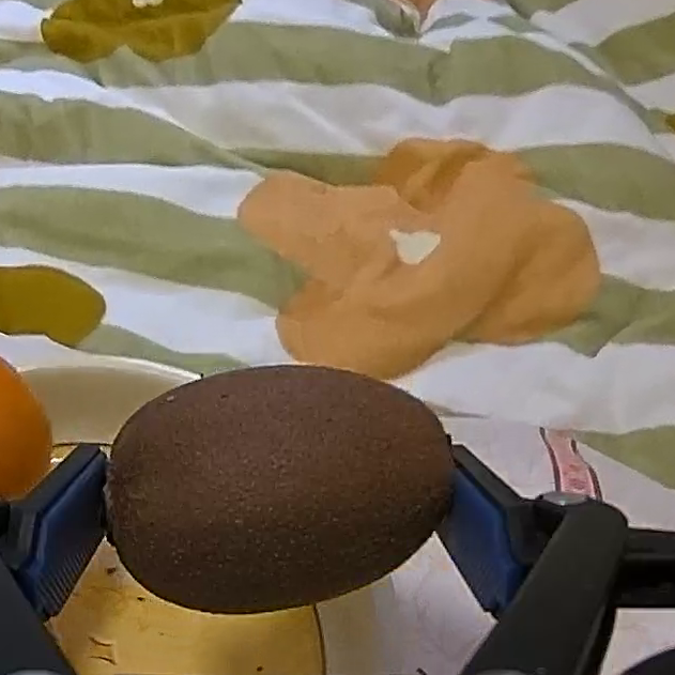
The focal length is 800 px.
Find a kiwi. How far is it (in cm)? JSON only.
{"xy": [261, 490], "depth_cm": 11.6}
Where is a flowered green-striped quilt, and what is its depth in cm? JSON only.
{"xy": [528, 171], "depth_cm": 62.7}
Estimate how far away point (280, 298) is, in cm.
57.6
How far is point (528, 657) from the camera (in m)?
0.06
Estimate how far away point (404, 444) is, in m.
0.12
